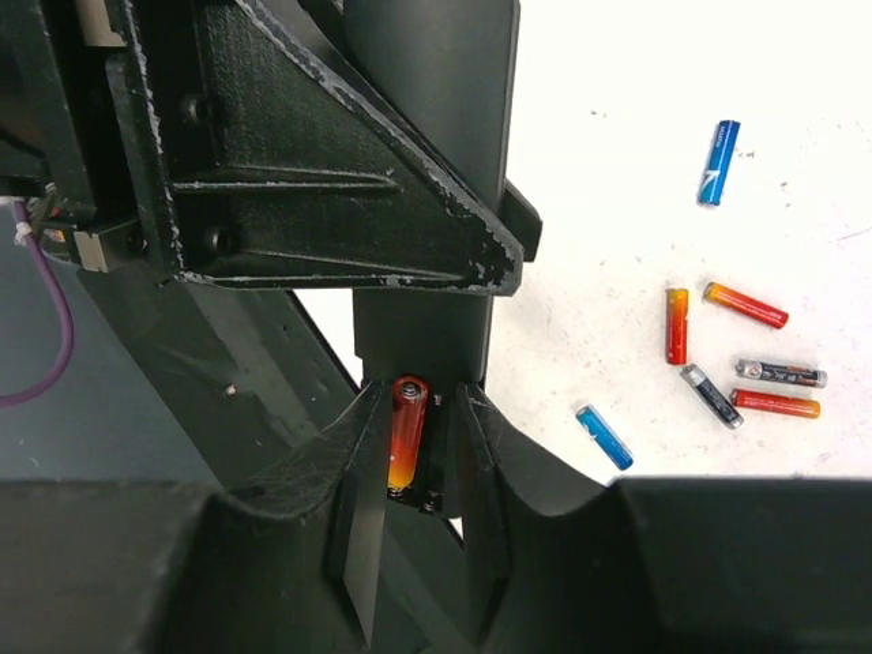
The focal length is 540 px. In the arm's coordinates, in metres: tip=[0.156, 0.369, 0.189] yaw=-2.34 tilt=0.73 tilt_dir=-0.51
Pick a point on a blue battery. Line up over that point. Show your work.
Blue battery: pixel (728, 128)
Where the gripper would land: (424, 390)
Offset right in the picture ≈ 0.120 m
Offset up in the picture ≈ 0.098 m
Picture right, in the arm's axes = (cos(yaw), sin(yaw)) = (cos(-2.34), sin(-2.34)) = (-0.696, -0.718)
Picture up, in the arm's axes = (-sin(yaw), cos(yaw)) = (0.718, -0.696)
Move = offset right · picture right + offset up · picture up = 0.120 · (-0.696, -0.718) + 0.098 · (0.718, -0.696) = (-0.013, -0.154) m
Goal = tip + move = (0.156, 0.369) + (-0.013, -0.154) = (0.143, 0.215) m
Distance to move = √((-0.013)² + (-0.154)²) = 0.155 m
Already lined up (within 0.02 m)? 0.155 ≥ 0.02, so no
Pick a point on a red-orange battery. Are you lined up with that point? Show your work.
Red-orange battery: pixel (797, 408)
Where the gripper would land: (424, 390)
Offset right in the picture ≈ 0.169 m
Offset up in the picture ≈ -0.049 m
Picture right, in the arm's axes = (cos(yaw), sin(yaw)) = (cos(-2.34), sin(-2.34)) = (-0.696, -0.718)
Picture up, in the arm's axes = (-sin(yaw), cos(yaw)) = (0.718, -0.696)
Move = offset right · picture right + offset up · picture up = 0.169 · (-0.696, -0.718) + (-0.049) · (0.718, -0.696) = (-0.153, -0.087) m
Goal = tip + move = (0.156, 0.369) + (-0.153, -0.087) = (0.003, 0.282) m
Distance to move = √((-0.153)² + (-0.087)²) = 0.176 m
Lined up (within 0.02 m)? 0.176 ≥ 0.02, so no
